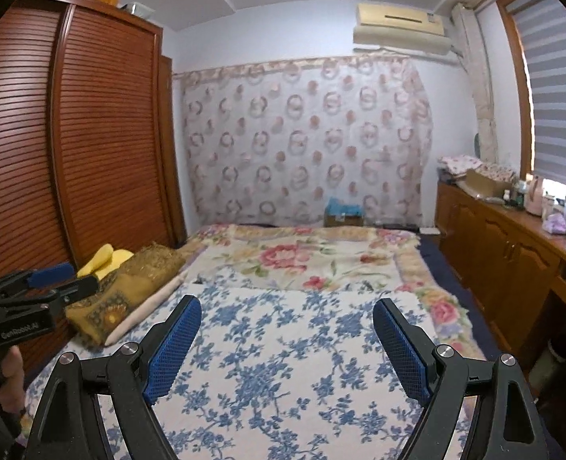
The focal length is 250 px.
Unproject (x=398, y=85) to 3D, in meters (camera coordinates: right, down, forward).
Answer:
(0.979, -1.234, 1.664)

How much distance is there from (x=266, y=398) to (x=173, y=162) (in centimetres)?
228.8

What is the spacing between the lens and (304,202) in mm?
2188

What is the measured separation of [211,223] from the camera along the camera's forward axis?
241.9 centimetres

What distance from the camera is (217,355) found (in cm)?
34.2

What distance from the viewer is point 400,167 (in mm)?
1898

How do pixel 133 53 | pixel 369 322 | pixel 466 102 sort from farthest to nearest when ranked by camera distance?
pixel 466 102, pixel 133 53, pixel 369 322

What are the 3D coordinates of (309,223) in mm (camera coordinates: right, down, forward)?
(242, -55, 2245)

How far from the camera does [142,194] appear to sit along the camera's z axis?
1.154 meters

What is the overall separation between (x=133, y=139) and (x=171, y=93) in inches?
47.69

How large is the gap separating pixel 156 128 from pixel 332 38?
1.635 meters

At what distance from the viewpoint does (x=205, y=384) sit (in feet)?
0.938

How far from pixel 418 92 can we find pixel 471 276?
5.091 ft

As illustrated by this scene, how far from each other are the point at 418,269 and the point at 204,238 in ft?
3.892

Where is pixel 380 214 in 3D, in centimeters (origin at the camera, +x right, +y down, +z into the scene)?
(86.1, -13.9, 207.4)

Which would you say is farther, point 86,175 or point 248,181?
point 248,181

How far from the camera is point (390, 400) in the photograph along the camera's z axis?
24.0 centimetres

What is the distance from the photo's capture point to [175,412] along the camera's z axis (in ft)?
0.770

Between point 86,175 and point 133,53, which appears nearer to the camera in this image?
point 86,175

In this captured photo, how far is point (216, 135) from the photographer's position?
2099mm

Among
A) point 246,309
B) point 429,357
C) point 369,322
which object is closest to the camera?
point 429,357

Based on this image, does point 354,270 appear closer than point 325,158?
Yes

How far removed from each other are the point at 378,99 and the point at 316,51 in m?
0.685
